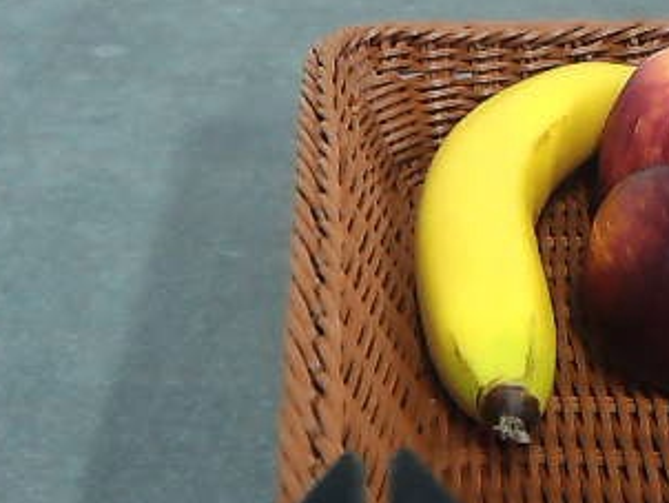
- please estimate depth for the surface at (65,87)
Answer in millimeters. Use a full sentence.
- The range from the camera to the surface at (65,87) is 497 millimeters.
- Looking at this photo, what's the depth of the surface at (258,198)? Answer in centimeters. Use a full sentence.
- From the viewpoint of this photo, the surface at (258,198) is 40.7 centimeters away.
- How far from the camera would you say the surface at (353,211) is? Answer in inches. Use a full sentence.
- From the viewpoint of this photo, the surface at (353,211) is 11.8 inches away.
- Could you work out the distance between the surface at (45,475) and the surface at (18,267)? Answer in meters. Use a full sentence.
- The vector from the surface at (45,475) to the surface at (18,267) has a length of 0.107 meters.
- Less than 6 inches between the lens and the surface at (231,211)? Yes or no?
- no
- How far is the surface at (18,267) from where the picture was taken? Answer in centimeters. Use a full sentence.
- The estimated depth of the surface at (18,267) from the camera is 36.4 centimeters.
